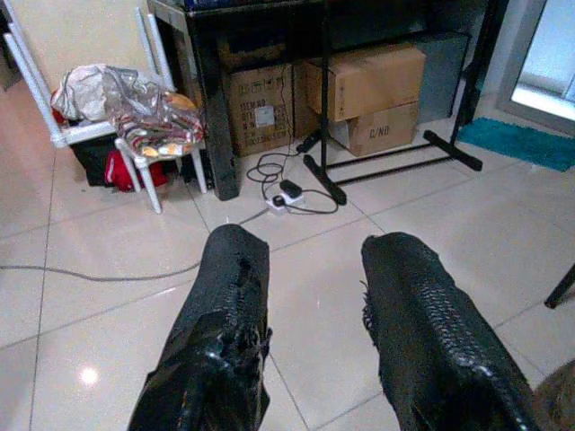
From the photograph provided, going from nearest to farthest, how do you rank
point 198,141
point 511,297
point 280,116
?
point 511,297 → point 198,141 → point 280,116

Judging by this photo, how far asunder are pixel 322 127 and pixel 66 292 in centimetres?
101.3

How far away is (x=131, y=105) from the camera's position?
3.713 feet

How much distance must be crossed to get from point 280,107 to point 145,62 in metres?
0.660

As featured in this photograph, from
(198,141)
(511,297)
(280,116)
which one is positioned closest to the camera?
(511,297)

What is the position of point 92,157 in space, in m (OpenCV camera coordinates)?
(-0.795, -0.224, 1.481)

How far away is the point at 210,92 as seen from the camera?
1.197 meters

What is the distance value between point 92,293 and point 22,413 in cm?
33.7

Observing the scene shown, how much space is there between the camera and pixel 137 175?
1.486m

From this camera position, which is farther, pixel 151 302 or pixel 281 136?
pixel 281 136

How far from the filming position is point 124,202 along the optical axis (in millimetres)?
1467

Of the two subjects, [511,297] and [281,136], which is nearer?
[511,297]

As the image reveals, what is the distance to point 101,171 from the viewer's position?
1.511 metres

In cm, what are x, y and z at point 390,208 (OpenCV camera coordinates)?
(37.1, -1.4, 133.8)

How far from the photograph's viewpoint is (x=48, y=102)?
1.377 metres

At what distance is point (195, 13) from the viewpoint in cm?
104.6

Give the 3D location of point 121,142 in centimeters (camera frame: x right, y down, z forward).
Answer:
(-62.2, -26.2, 135.9)

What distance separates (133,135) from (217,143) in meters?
0.280

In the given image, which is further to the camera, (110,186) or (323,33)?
(110,186)

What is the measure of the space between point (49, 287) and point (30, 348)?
0.697ft

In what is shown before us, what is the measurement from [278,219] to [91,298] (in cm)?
64.9

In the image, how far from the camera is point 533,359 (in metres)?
0.881

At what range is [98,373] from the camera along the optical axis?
3.025 ft
